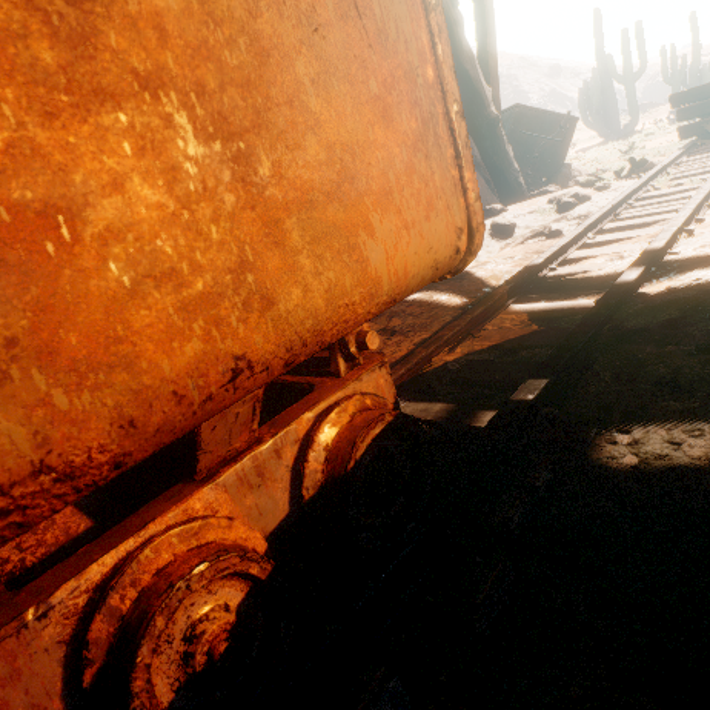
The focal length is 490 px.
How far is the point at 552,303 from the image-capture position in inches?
120

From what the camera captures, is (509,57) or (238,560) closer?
(238,560)

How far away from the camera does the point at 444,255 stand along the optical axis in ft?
4.20

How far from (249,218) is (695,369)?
1.75m

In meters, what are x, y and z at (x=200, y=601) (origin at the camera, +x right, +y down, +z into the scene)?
(-0.29, 0.47, 0.90)

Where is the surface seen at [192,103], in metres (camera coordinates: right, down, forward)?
(-0.25, -0.38, 0.73)

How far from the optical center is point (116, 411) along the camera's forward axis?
2.14 ft

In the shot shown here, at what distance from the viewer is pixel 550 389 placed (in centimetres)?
201

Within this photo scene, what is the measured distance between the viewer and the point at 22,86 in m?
0.56

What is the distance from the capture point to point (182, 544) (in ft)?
3.02

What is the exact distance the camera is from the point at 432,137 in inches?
47.5

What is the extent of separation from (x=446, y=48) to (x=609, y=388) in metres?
1.36

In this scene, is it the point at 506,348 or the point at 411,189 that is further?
the point at 506,348

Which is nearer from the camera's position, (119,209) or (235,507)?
(119,209)

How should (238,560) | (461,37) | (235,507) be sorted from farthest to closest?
(461,37)
(235,507)
(238,560)

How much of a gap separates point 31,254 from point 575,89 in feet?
208

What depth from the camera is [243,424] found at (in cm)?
108

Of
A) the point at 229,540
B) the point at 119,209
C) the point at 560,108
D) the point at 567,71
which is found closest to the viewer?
the point at 119,209

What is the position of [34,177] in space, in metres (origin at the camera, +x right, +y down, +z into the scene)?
(-0.40, -0.22, 0.57)

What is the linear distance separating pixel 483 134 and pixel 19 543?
7.01 meters

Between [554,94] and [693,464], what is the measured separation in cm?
5893

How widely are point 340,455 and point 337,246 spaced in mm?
501

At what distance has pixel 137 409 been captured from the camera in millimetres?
679
